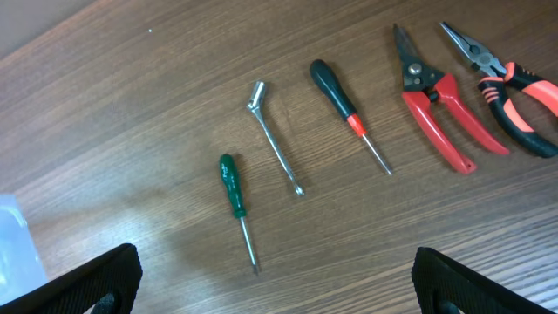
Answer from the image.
After a horizontal flip of the picture, would the silver wrench at pixel (258, 92) sit further to the left or right than the orange-handled pliers at pixel (512, 75)?

right

Splitting the picture with one vertical line so the silver wrench at pixel (258, 92) and the orange-handled pliers at pixel (512, 75) land on different sides, which side gets the orange-handled pliers at pixel (512, 75): right or left?

right

